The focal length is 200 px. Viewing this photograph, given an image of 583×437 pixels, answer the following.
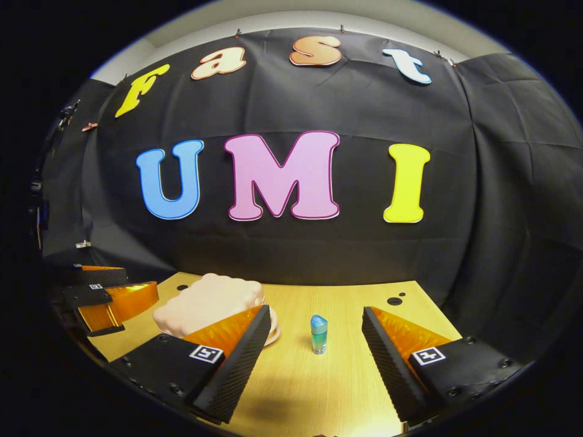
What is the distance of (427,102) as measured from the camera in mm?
473

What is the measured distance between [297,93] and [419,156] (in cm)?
47.5

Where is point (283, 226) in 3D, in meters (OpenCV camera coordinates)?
(-0.027, 0.030, 0.635)

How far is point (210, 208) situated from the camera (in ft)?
2.077

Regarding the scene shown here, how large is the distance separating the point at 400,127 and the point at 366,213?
0.362 meters

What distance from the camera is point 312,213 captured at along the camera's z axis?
2.001ft

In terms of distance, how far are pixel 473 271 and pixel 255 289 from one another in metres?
0.842

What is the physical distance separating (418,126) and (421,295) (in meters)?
0.705

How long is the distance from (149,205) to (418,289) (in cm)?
112.7

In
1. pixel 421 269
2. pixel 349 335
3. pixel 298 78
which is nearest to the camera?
pixel 349 335

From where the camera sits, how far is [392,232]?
2.005ft

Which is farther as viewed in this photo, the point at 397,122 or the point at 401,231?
the point at 401,231

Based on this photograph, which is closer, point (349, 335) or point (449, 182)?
point (349, 335)

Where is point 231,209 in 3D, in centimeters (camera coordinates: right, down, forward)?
(-19.8, -3.6, 62.3)

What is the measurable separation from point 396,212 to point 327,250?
28.1 centimetres

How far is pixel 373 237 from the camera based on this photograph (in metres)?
0.624

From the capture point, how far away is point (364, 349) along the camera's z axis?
0.366 meters

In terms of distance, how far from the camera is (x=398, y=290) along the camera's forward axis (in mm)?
618

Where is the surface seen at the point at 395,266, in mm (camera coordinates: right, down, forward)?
(393, 208, 650)

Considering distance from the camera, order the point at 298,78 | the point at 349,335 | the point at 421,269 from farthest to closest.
the point at 421,269 > the point at 298,78 > the point at 349,335

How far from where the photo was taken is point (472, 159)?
49.1 centimetres

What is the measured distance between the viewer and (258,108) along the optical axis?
0.531m

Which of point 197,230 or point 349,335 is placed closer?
point 349,335
